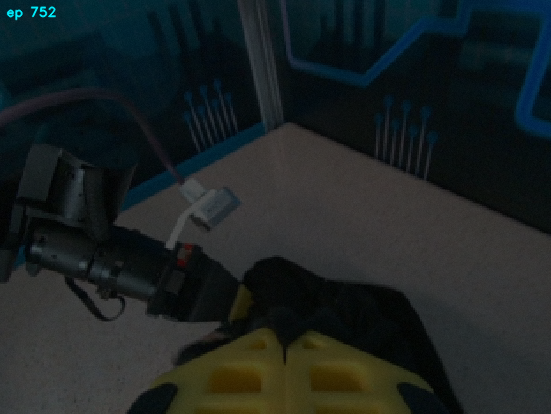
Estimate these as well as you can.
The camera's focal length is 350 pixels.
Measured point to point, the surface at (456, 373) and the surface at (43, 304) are 588 mm apart.
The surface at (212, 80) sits 785 mm from the camera.
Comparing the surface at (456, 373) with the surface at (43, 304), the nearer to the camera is the surface at (456, 373).
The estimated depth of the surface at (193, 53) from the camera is 732 mm.
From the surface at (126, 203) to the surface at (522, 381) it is 701 mm.
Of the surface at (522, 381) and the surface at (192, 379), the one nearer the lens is the surface at (192, 379).
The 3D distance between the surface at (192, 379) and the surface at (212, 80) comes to 793 mm.
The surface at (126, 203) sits 730 mm from the camera.
